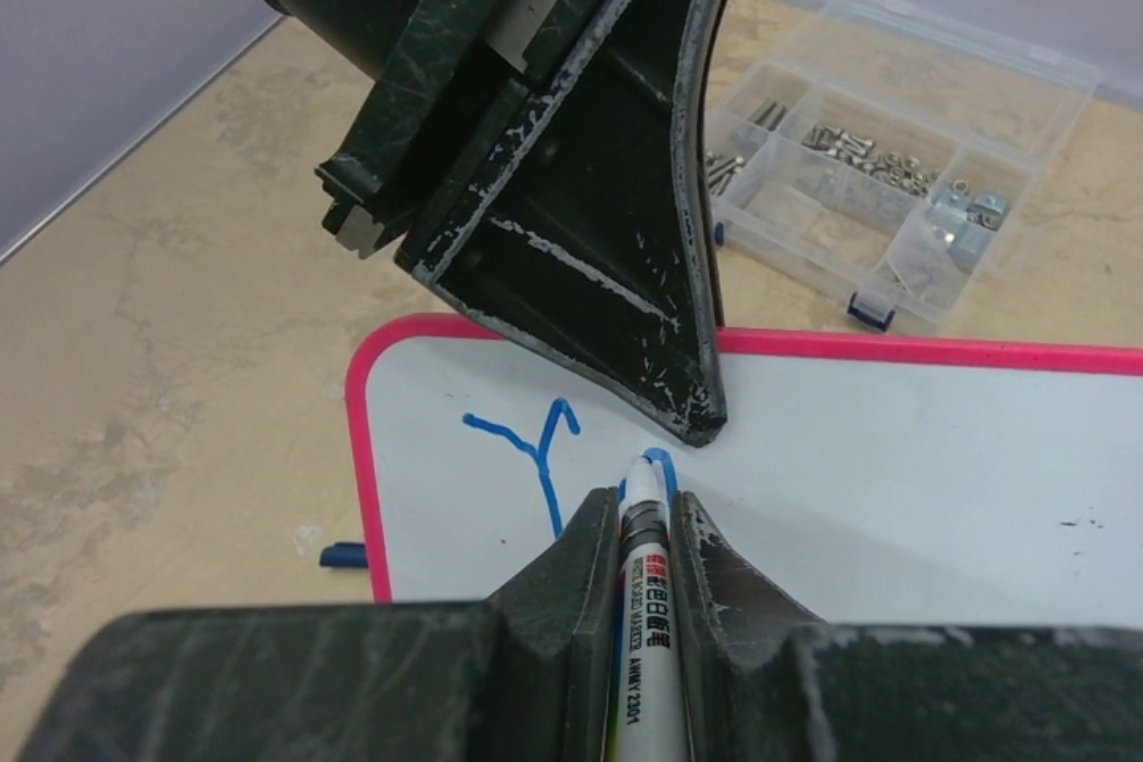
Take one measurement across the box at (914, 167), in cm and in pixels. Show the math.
True span ≈ 20.5 cm
Opposite edges: (732, 90), (1020, 212)
Span in the image = √((1020 - 732)² + (212 - 90)²) = 313 px
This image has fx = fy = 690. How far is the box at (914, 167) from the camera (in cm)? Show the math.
Distance from the camera = focal length · true span / span in the image = 690 · 20.5 / 313 = 45.2 cm
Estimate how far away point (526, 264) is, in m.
0.15
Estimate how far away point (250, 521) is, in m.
0.39
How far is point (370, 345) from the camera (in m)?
0.18
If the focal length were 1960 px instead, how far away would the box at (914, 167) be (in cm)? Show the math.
Distance from the camera = focal length · true span / span in the image = 1960 · 20.5 / 313 = 128.4 cm
